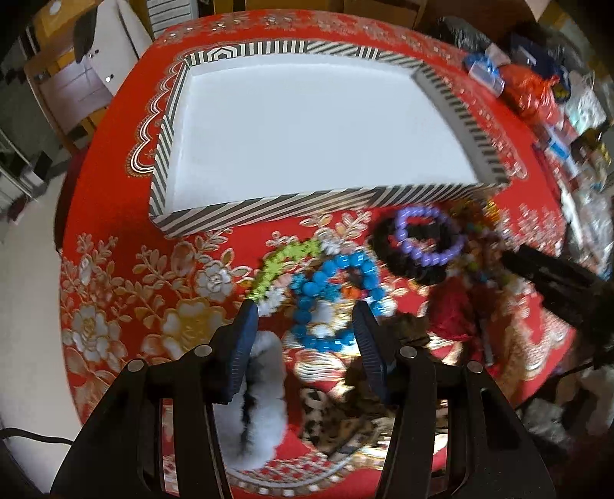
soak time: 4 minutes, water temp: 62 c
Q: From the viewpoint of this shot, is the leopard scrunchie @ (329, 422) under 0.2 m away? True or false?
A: true
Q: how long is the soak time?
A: the soak time is 4 minutes.
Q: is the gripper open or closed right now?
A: it's open, with a gap between the two black fingers.
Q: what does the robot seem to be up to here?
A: probably sorting accessories into a box
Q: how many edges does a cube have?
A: a cube has 12 edges.
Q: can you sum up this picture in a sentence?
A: a black gripper is over a table with a red and gold floral cloth, where beads, scrunchies and other small accessories lie in front of a white box with striped edges.
